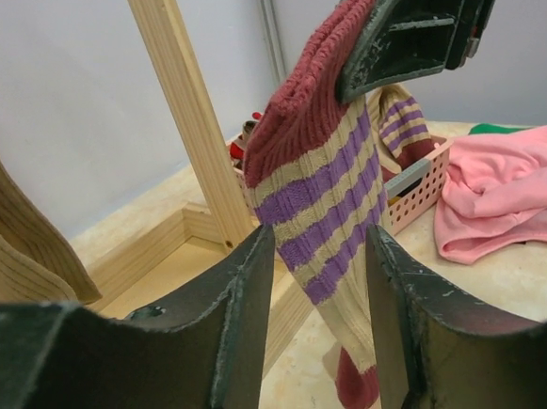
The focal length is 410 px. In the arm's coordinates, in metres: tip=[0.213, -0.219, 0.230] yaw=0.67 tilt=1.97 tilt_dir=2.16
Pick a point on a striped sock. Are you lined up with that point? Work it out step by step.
Striped sock: pixel (313, 168)
Going straight down, the gripper lands at: (318, 236)
Error right in the picture: about 0.003 m
Error up in the picture: about 0.010 m
Picture right, in the arm's axes = (cos(yaw), sin(yaw)) = (cos(0.67), sin(0.67)) = (0.784, 0.621)
Picture up, in the arm's axes = (-sin(yaw), cos(yaw)) = (-0.621, 0.784)
Move = error right * picture right + error up * picture up = 0.003 * (0.784, 0.621) + 0.010 * (-0.621, 0.784) = (-0.004, 0.010) m
New position = tip + move = (0.213, -0.219) + (-0.004, 0.010) = (0.209, -0.209) m
Length of the move = sqrt((-0.004)^2 + 0.010^2) = 0.011 m
Lined up (within 0.02 m)? 0.011 < 0.02, so yes
